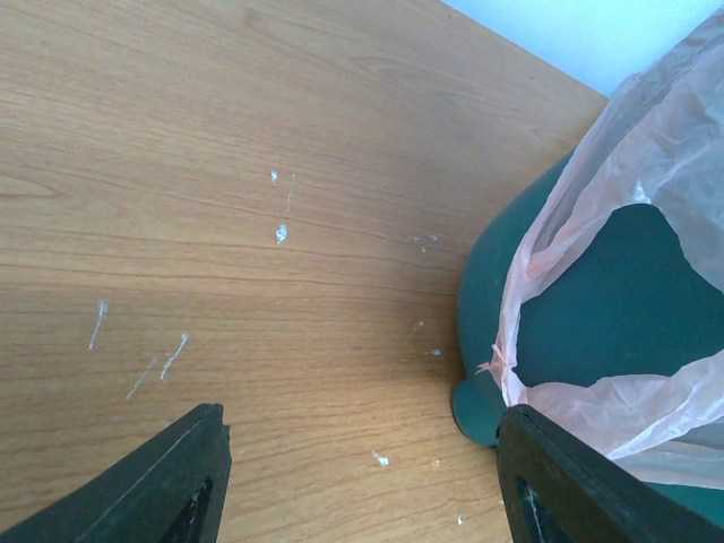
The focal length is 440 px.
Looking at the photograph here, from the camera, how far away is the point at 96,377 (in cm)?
15.7

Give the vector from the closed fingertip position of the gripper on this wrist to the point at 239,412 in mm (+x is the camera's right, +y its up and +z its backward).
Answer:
(-49, -21, -83)

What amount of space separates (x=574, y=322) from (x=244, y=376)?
5.17 inches

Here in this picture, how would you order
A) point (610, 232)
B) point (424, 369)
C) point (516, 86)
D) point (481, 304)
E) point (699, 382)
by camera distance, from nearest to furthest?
point (699, 382)
point (610, 232)
point (481, 304)
point (424, 369)
point (516, 86)

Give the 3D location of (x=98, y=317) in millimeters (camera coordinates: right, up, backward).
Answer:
(-99, -17, -167)

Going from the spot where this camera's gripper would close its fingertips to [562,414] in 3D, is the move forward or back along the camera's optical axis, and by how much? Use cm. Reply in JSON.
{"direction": "forward", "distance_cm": 5.8}

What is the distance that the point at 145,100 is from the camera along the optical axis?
227mm

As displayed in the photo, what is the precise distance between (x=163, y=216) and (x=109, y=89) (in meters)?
0.076

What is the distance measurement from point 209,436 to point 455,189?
299 mm

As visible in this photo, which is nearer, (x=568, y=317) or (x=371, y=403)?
(x=568, y=317)

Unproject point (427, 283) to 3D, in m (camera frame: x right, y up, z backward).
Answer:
(0.043, -0.007, -0.276)

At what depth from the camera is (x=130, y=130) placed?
0.700ft

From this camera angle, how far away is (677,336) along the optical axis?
137 mm

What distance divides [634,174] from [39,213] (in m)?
0.215

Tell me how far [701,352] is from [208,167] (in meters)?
0.219

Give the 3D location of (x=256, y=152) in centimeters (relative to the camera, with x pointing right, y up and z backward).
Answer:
(-5.8, 6.9, -25.2)

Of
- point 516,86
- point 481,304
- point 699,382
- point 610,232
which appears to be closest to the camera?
point 699,382

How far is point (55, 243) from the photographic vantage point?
17.1 cm

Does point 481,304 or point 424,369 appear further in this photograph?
point 424,369

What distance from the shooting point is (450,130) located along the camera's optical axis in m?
0.391

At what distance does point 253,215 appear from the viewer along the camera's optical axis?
229 mm

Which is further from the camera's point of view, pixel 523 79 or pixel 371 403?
pixel 523 79

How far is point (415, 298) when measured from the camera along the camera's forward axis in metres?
0.265

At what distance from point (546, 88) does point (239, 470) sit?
0.615 metres

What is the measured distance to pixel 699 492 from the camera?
0.142m

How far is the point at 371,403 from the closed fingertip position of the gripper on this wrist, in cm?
12.2

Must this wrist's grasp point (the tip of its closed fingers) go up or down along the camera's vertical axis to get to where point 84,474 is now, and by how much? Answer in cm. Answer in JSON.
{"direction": "down", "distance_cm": 3.1}
